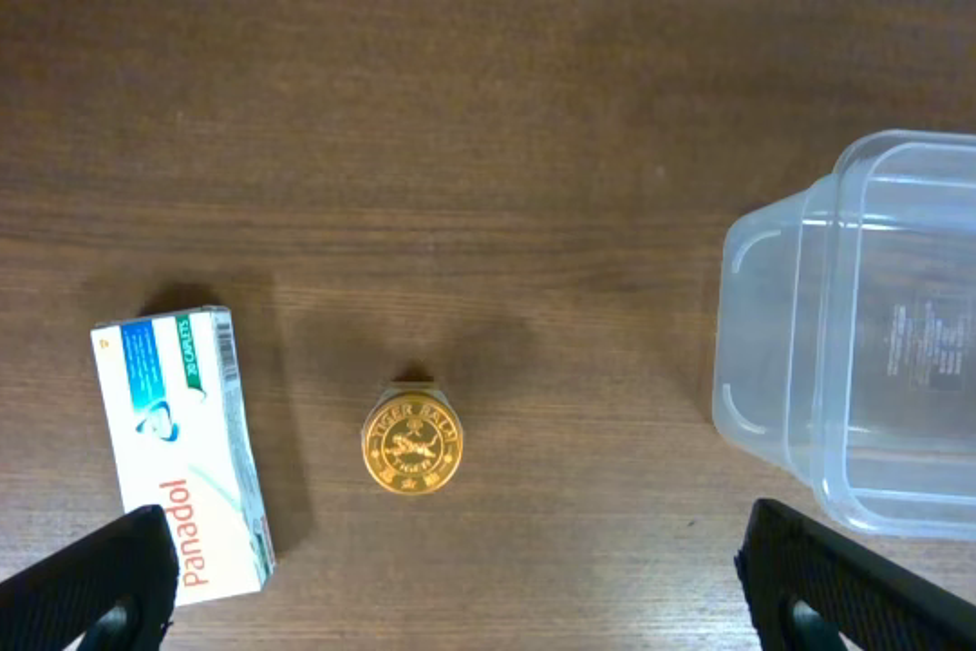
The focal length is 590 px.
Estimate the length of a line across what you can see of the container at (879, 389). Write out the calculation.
True size ≈ 13.0 cm
Edge pixels: (876, 134), (876, 532)
Size in the image = 532 - 134 = 398 px
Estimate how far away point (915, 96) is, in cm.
29.5
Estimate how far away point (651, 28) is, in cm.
28.5
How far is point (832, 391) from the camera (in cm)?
19.2
